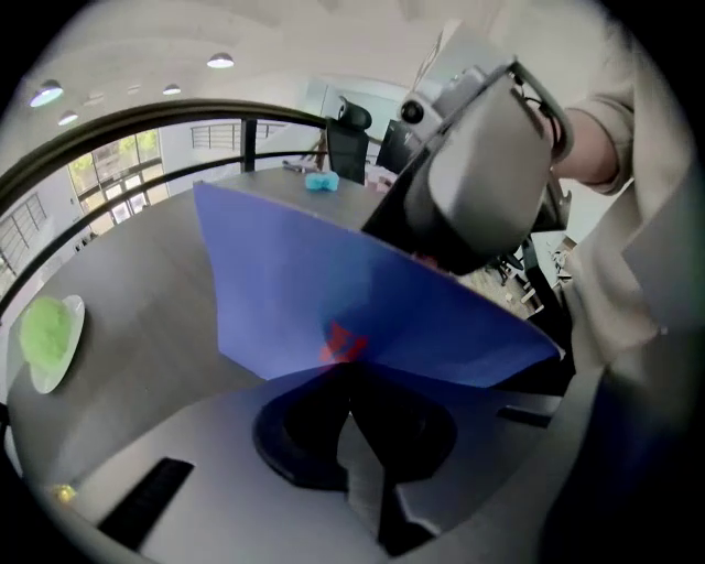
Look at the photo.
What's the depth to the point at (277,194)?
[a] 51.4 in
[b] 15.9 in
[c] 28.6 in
[b] 15.9 in
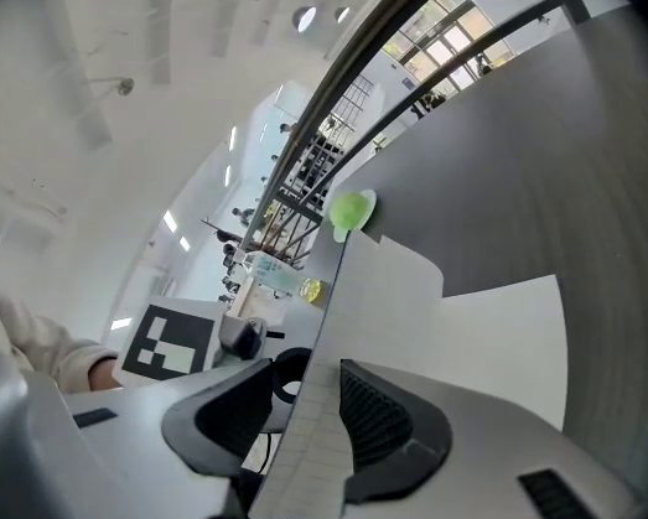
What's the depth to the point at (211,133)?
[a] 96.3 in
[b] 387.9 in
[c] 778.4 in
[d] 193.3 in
[a] 96.3 in
